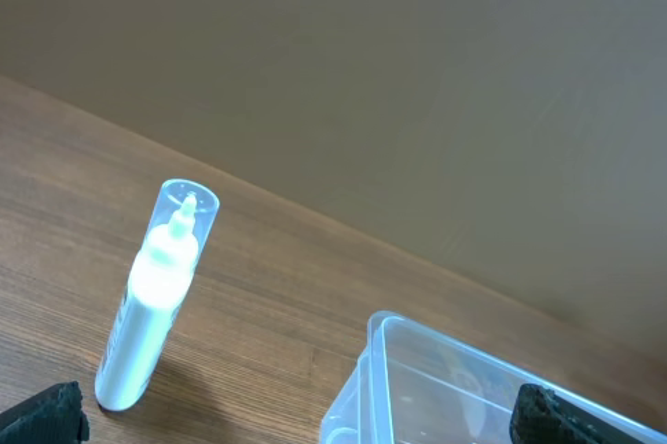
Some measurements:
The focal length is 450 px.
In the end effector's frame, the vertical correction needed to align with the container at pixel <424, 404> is 16.4 cm down.
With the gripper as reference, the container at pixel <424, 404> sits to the right.
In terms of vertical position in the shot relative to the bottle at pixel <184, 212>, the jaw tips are further down.
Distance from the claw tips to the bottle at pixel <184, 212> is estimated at 14.7 cm.
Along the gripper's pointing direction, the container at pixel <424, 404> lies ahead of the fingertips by 16.2 cm.
